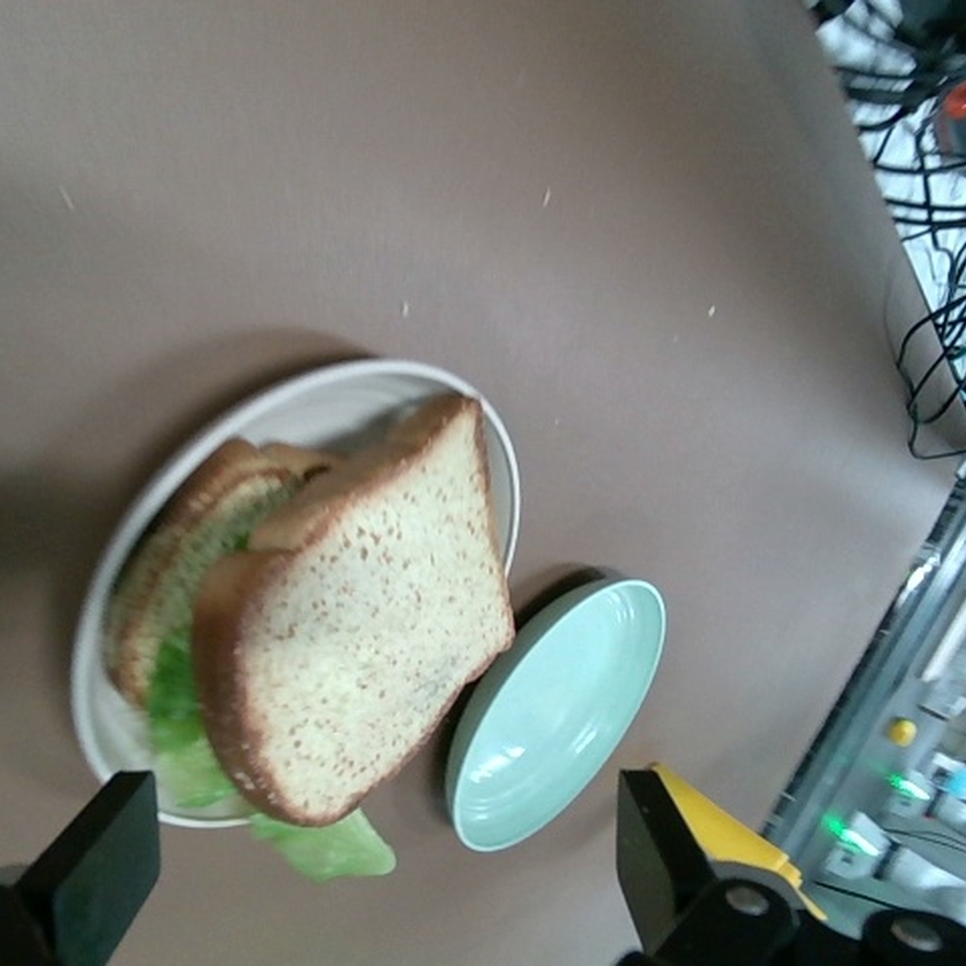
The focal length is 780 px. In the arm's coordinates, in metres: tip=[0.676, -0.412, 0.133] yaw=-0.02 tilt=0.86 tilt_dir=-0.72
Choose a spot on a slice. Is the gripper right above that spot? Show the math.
Slice: at (341, 634)
Going straight down, the gripper lands at: (142, 533)
Offset right in the picture ≈ 0.043 m
Offset up in the picture ≈ -0.044 m
Picture right, in the arm's axes = (cos(yaw), sin(yaw)) = (cos(-0.02), sin(-0.02)) = (1.000, -0.020)
Picture up, in the arm's axes = (-sin(yaw), cos(yaw)) = (0.020, 1.000)
Move = offset right × picture right + offset up × picture up = 0.043 × (1.000, -0.020) + (-0.044) × (0.020, 1.000) = (0.042, -0.045) m
Goal = tip + move = (0.676, -0.412) + (0.042, -0.045) = (0.718, -0.457) m
Length of the move = √(0.042² + (-0.045)²) = 0.062 m
Lined up (within 0.02 m)? 0.062 ≥ 0.02, so no
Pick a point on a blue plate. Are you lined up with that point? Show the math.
Blue plate: at (550, 709)
Going straight down, the gripper lands at: (142, 533)
Offset right in the picture ≈ 0.227 m
Offset up in the picture ≈ -0.272 m
Picture right, in the arm's axes = (cos(yaw), sin(yaw)) = (cos(-0.02), sin(-0.02)) = (1.000, -0.020)
Picture up, in the arm's axes = (-sin(yaw), cos(yaw)) = (0.020, 1.000)
Move = offset right × picture right + offset up × picture up = 0.227 × (1.000, -0.020) + (-0.272) × (0.020, 1.000) = (0.222, -0.277) m
Goal = tip + move = (0.676, -0.412) + (0.222, -0.277) = (0.898, -0.689) m
Length of the move = √(0.222² + (-0.277)²) = 0.355 m
Lined up (within 0.02 m)? 0.355 ≥ 0.02, so no
